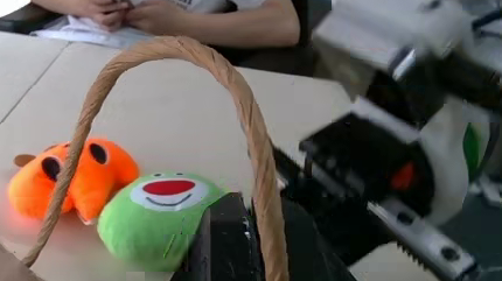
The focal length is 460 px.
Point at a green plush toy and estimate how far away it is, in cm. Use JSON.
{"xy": [147, 225], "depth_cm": 30.6}
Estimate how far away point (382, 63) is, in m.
0.167
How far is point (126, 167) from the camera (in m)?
0.374
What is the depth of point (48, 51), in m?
0.630
